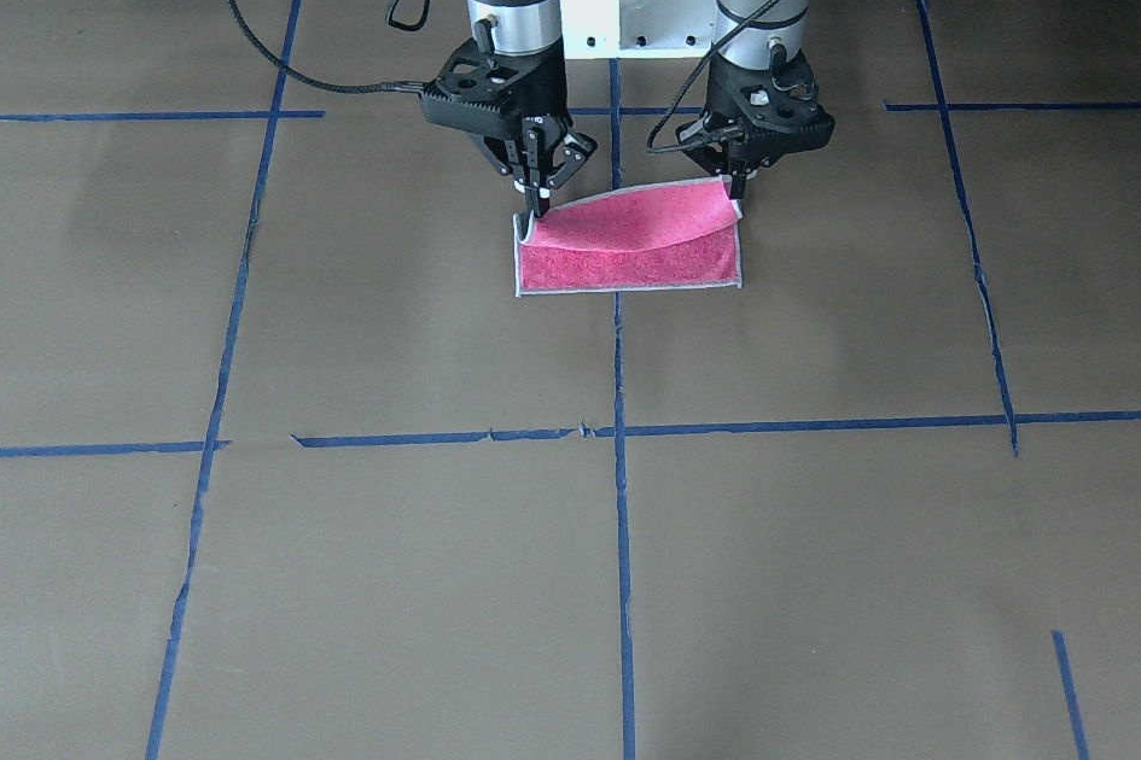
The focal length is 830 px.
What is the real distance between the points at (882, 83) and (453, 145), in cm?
52.1
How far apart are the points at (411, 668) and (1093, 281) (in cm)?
80.5
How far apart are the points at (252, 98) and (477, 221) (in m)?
0.318
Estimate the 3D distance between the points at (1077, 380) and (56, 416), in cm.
103.2
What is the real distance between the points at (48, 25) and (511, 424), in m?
0.775
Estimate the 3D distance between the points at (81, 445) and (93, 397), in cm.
4.8
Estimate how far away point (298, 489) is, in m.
0.797
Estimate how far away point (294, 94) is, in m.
0.976
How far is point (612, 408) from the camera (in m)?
0.843
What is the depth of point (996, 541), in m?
0.809
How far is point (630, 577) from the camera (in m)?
0.777
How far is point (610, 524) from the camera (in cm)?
79.4
